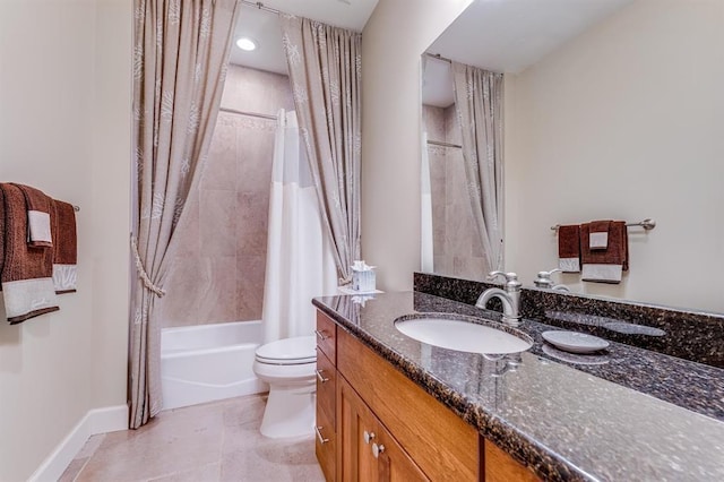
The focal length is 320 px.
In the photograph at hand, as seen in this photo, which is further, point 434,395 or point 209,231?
point 209,231

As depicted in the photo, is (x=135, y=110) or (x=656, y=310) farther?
(x=135, y=110)

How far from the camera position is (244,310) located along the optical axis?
2826mm

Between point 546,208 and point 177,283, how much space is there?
2664 mm

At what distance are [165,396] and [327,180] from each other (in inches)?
68.4

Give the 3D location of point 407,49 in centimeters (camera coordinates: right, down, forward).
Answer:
(26, -110, 184)

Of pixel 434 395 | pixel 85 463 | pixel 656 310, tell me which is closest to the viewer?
pixel 434 395

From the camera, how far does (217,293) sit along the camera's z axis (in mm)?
2738

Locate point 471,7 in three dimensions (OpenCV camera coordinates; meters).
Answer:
(0.46, -0.97, 1.34)

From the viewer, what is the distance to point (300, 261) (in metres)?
2.26

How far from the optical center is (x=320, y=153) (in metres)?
2.25

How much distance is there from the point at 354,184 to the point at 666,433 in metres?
2.11

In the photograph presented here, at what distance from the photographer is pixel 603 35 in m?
0.87

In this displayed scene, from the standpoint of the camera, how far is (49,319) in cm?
141

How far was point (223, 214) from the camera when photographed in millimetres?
2771

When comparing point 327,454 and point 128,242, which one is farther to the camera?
point 128,242

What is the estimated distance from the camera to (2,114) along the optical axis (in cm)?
112

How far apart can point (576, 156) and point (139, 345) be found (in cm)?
226

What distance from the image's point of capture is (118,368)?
6.07ft

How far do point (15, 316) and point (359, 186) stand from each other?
188 cm

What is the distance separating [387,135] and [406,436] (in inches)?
69.3

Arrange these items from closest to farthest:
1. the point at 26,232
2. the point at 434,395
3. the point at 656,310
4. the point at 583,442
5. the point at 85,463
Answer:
the point at 583,442 → the point at 434,395 → the point at 656,310 → the point at 26,232 → the point at 85,463

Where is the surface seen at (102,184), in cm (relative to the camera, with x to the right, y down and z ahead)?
(-148, -32, 183)
